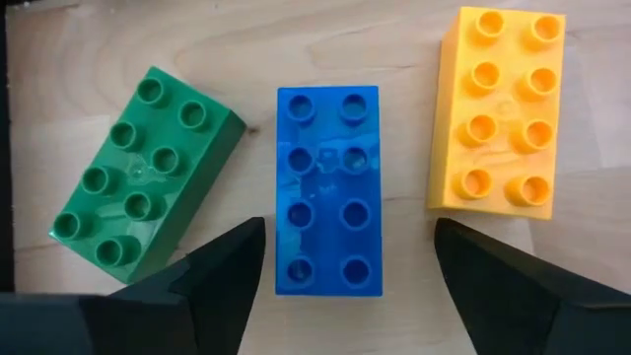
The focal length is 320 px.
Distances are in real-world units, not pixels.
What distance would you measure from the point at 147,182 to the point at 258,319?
0.191ft

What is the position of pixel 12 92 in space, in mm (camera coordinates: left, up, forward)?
(116, 33, 120)

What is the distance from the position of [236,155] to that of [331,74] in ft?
0.153

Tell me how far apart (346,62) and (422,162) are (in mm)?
47

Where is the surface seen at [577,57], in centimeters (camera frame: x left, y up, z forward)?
(-9.7, 4.6, 11.8)

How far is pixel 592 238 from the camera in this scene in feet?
0.365

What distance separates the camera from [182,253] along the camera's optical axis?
0.113 metres

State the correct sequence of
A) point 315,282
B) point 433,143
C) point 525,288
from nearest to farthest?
point 525,288 → point 315,282 → point 433,143

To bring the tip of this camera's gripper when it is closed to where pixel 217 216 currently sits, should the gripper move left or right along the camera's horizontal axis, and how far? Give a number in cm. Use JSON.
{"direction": "left", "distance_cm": 4.6}

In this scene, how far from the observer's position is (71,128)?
118mm

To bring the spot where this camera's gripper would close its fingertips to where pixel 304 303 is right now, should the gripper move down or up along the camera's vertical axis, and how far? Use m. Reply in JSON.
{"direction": "down", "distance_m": 0.023}

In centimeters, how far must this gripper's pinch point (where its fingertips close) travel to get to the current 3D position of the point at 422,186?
3.2

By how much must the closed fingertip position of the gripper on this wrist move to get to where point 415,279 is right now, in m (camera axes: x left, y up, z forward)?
(-0.024, -0.015, 0.001)

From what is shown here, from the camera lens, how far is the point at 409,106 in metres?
0.117

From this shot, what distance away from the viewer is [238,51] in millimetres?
121

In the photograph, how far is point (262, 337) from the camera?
0.357ft

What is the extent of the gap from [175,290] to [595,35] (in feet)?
0.532

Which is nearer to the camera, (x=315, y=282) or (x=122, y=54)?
(x=315, y=282)

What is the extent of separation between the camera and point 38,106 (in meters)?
0.119

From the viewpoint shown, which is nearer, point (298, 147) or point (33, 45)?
point (298, 147)

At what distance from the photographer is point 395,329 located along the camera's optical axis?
10.9cm

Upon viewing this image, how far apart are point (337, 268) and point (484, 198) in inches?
1.91

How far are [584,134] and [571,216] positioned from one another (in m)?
0.030

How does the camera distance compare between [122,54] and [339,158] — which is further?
[122,54]

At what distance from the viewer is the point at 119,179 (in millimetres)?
98

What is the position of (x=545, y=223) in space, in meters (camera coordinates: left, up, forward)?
(-0.081, -0.015, 0.112)

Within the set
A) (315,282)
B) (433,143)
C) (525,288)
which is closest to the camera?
(525,288)
